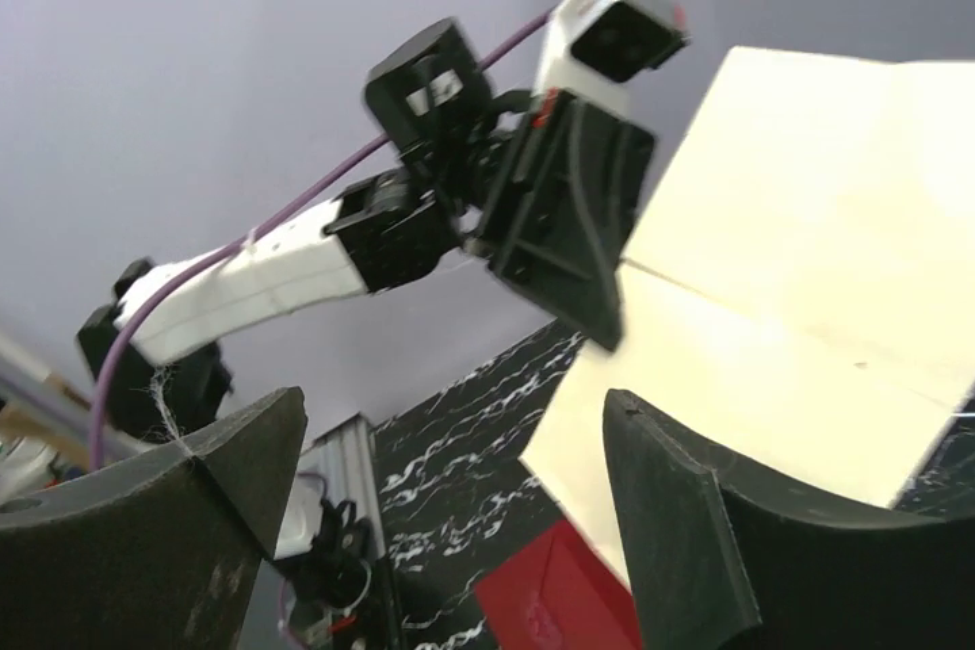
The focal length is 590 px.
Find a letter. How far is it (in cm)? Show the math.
Pixel: (826, 299)
Edge pixels: (640, 218), (971, 392)
Span in the image = √((971 − 640)² + (392 − 218)²) = 374 px
Physical span ≈ 13.1 cm
Distance from the camera = focal length × physical span ÷ span in the image = 590 × 13.1 ÷ 374 = 20.7 cm
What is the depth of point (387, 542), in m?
0.749
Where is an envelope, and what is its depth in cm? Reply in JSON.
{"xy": [557, 596], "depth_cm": 59.0}
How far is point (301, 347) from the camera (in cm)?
87.2
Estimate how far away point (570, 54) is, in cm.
29.3
